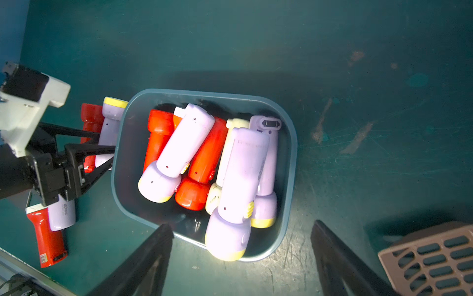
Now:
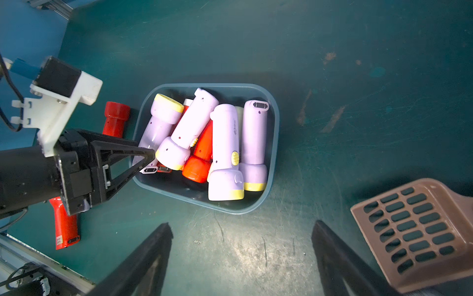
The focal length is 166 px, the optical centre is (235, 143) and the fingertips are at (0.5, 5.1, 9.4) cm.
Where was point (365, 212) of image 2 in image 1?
[395, 256]
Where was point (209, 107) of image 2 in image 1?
[203, 129]
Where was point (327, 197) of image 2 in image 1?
[347, 231]
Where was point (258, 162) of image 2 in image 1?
[267, 193]
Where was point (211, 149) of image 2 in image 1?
[209, 170]
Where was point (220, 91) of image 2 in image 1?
[218, 102]
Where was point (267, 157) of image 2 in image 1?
[278, 186]
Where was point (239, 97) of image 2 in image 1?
[242, 110]
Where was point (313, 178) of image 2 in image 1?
[330, 207]
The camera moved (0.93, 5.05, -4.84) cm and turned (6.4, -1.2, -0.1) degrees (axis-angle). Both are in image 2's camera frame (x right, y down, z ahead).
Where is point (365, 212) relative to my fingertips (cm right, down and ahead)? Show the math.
In image 1: (395, 256)
Lens distortion: small
Corrected for the turn = (395, 256) rotated by (-6.4, 1.2, 0.1) degrees = (417, 289)
Disparity in y = 289 − 212 = 77 px
Pixels from centre = 289 − 143 = 146 px
Depth = (focal length × move down − pixels from centre × move ahead) / disparity = (166 × 5.05 − 146 × (-4.84)) / 77 = (838.3 − (-706.64)) / 77 = 1544.94 / 77 = 20.1 cm
Right of the camera ≈ 15.8 cm
Down from the camera ≈ 7.8 cm
From the fingertips = (right, down, depth) − fingertips = (15.8, 7.8, 20.1) − (0.5, 5.1, 9.4) = (15.3, 2.7, 10.7) cm
Is that point where the fingertips would close? no
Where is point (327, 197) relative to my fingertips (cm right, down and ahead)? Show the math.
In image 1: (347, 231)
Lens distortion: small
Corrected for the turn = (347, 231) rotated by (-6.4, 1.2, 0.1) degrees = (360, 258)
Disparity in y = 258 − 197 = 61 px
Pixels from centre = 258 − 143 = 115 px
Depth = (focal length × move down − pixels from centre × move ahead) / disparity = (166 × 5.05 − 115 × (-4.84)) / 61 = (838.3 − (-556.6)) / 61 = 1394.9 / 61 = 22.9 cm
Right of the camera ≈ 12.7 cm
Down from the camera ≈ 7.1 cm
From the fingertips = (right, down, depth) − fingertips = (12.7, 7.1, 22.9) − (0.5, 5.1, 9.4) = (12.2, 2.0, 13.5) cm
Is that point where the fingertips would close? no
